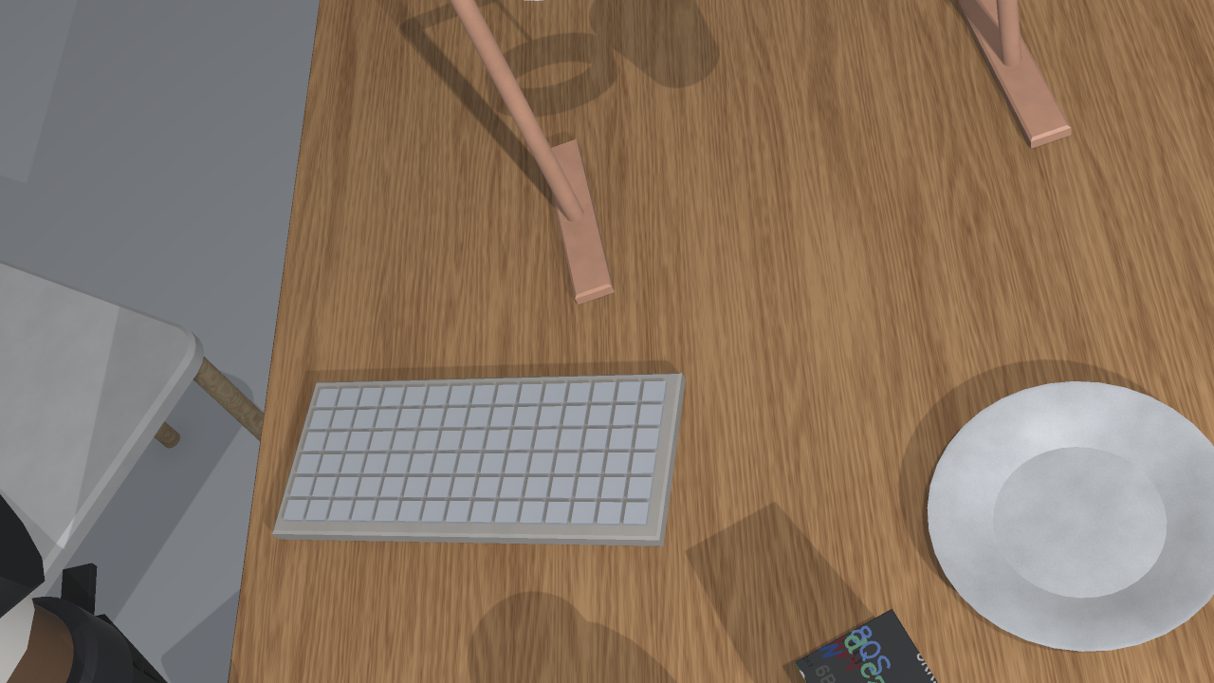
Question: distance camera the plate located at 1077,516
In centimetres, please. Format: JSON
Answer: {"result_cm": 85}

Question: Please tell me whether the keyboard located at 487,460 or the surface at 269,341 is farther from the camera. Format: JSON
Answer: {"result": "surface at 269,341"}

Question: quick q: the surface at 1018,584 farther from cam than the surface at 447,501? Format: JSON
Answer: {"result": false}

